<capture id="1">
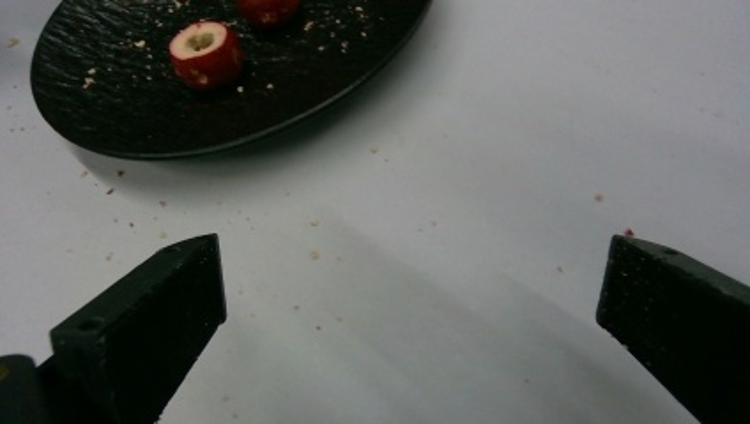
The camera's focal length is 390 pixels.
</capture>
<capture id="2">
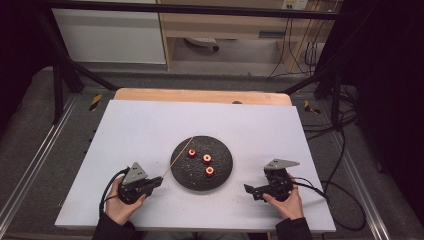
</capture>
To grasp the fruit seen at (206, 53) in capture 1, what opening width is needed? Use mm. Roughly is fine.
30 mm
